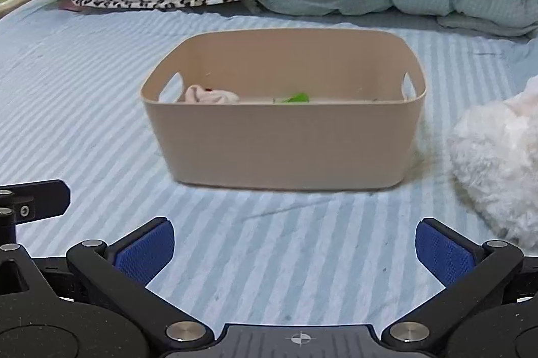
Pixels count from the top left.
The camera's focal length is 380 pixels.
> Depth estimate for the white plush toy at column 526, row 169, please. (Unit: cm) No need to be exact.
31 cm
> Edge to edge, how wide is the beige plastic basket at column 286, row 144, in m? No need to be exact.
0.27 m
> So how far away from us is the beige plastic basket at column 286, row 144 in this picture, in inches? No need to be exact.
14 in
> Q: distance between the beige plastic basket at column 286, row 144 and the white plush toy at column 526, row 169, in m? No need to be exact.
0.23 m
